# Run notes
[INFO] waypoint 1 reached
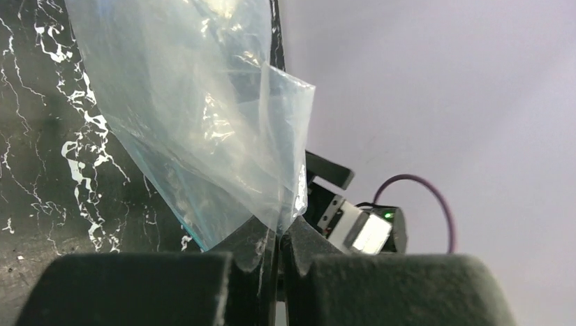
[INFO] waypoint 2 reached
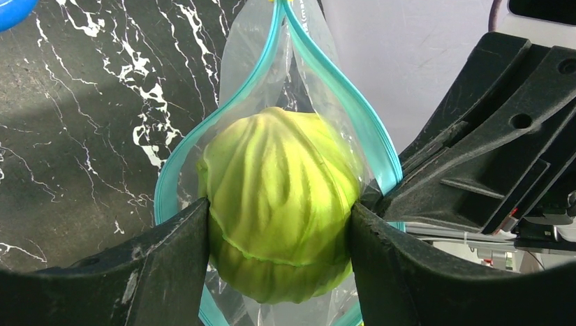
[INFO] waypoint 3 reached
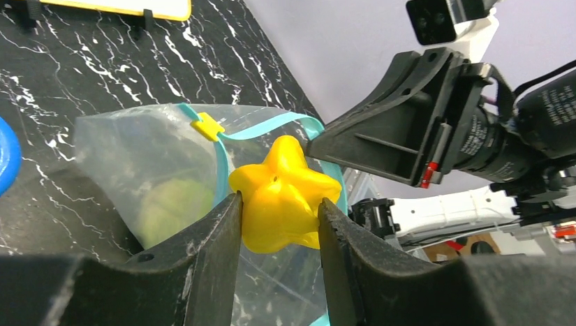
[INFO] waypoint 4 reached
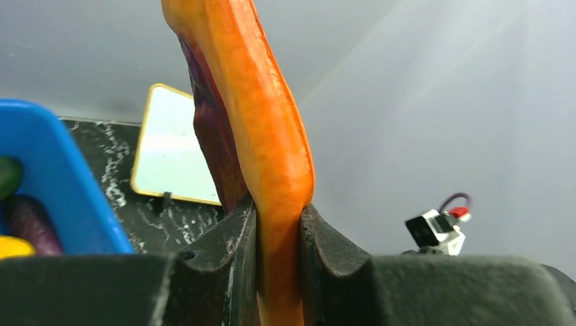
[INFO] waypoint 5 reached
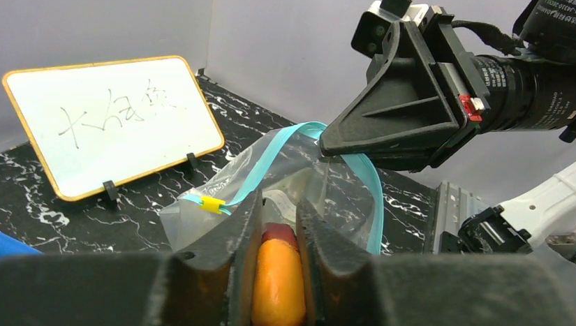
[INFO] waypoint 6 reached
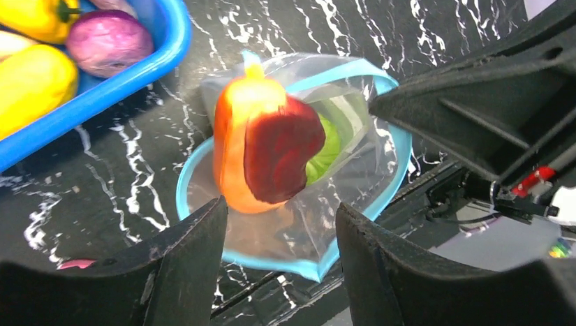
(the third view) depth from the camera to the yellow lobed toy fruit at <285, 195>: 5 in
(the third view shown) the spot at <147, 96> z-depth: 17 in
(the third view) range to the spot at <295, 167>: 5 in
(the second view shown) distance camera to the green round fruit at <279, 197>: 5 in
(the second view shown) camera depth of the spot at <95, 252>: 11 in
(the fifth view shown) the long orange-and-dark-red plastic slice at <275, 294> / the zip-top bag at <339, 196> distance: 4 in
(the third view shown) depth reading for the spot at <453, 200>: 21 in
